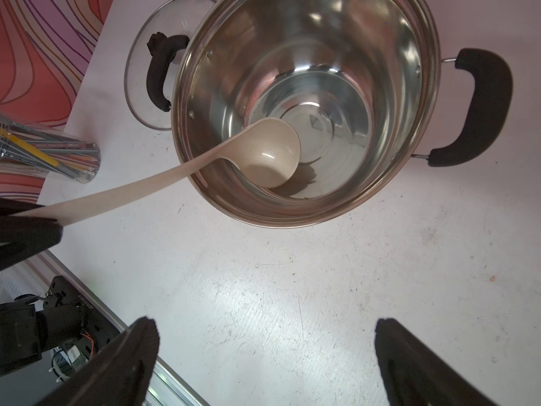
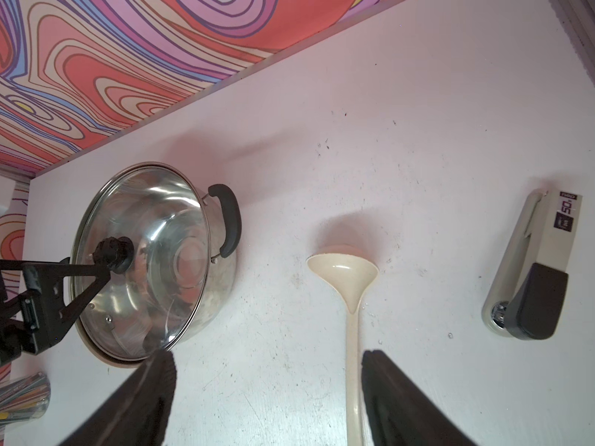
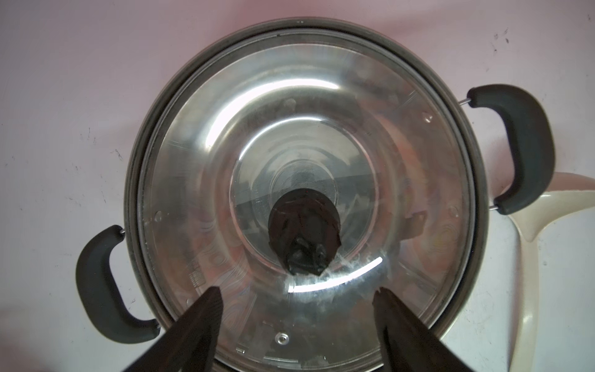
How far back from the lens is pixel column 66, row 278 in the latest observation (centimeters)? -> approximately 28.2 centimeters
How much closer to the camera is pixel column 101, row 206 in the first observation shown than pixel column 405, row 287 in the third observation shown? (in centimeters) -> 3.5 centimeters
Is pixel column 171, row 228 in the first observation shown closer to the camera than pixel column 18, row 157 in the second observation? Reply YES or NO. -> YES
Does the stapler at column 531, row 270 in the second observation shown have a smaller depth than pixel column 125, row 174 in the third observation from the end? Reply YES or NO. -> YES
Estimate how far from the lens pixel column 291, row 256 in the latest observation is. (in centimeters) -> approximately 10.6 centimeters
